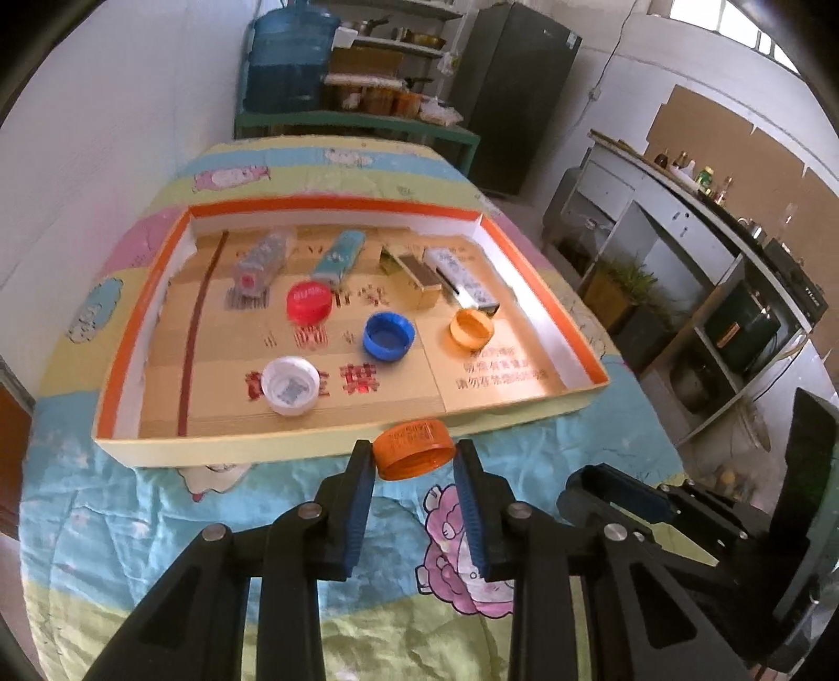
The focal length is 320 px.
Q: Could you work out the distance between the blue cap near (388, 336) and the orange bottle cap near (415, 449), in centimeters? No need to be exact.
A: 10 centimeters
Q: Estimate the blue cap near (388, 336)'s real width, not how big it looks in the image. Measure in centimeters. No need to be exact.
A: 3 centimeters
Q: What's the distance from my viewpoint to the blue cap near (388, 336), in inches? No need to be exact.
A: 8 inches
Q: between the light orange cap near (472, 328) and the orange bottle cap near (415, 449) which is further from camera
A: the light orange cap
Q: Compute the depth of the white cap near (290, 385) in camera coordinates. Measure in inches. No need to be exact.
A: 6 inches
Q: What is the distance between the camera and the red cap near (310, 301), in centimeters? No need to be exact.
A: 19 centimeters
